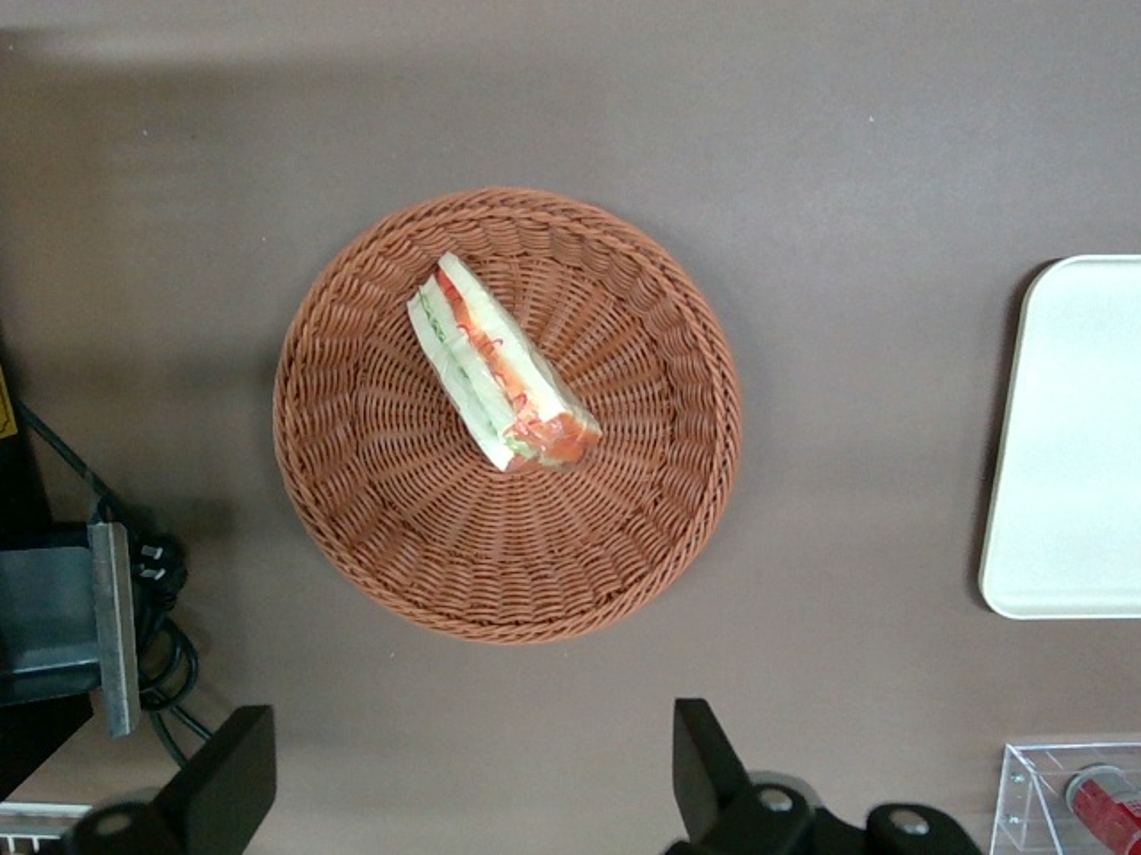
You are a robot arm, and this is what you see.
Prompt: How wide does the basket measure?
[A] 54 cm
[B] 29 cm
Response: B

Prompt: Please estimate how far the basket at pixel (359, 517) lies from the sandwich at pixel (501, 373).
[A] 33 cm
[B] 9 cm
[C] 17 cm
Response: C

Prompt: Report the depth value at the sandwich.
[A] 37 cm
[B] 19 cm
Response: A

